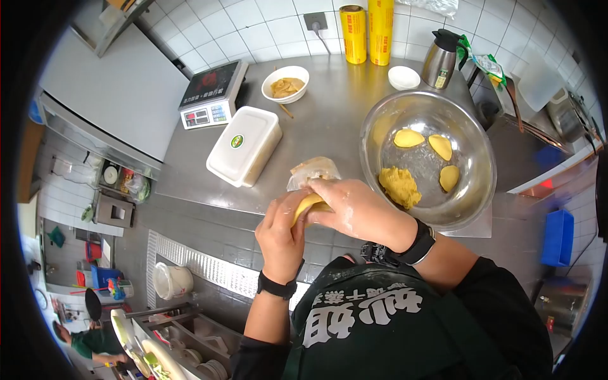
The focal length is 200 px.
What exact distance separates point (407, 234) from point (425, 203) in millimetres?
405

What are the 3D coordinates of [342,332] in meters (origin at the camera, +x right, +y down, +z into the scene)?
(0.034, 0.171, 0.195)

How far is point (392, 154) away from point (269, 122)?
0.405 meters

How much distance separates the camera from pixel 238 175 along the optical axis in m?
0.567

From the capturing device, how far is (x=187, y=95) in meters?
0.724

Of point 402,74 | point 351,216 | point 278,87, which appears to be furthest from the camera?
point 278,87

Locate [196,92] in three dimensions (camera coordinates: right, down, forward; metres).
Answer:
(-0.562, -0.479, 0.708)

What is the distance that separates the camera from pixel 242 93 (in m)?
0.764

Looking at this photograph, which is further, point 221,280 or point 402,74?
point 221,280

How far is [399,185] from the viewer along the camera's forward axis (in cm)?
48.6

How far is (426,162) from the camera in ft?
1.788

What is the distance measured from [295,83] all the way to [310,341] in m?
0.770

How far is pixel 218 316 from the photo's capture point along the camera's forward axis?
4.188ft

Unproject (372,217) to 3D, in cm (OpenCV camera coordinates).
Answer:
(6.8, 2.7, 22.3)

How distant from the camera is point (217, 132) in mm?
760

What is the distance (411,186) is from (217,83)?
860mm

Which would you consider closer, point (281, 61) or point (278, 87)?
point (278, 87)

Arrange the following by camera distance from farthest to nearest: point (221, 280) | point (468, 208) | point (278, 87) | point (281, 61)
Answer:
point (221, 280) → point (281, 61) → point (278, 87) → point (468, 208)

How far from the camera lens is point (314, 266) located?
1.275 m

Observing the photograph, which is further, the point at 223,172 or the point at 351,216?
the point at 223,172

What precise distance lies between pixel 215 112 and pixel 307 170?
21.70 inches

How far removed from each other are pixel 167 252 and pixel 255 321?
2.139 meters

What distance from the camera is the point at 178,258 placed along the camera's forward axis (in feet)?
5.216
